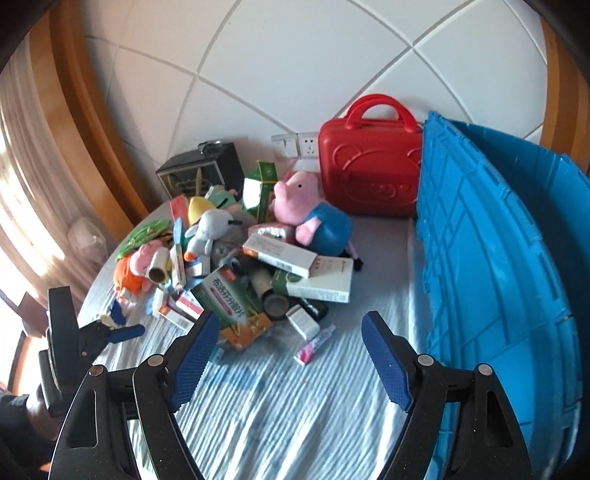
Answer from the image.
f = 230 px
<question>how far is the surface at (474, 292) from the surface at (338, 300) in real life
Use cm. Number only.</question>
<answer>24.8</answer>
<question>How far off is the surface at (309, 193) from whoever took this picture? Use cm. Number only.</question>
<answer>43.6</answer>
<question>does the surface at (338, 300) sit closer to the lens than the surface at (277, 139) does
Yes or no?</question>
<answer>Yes</answer>
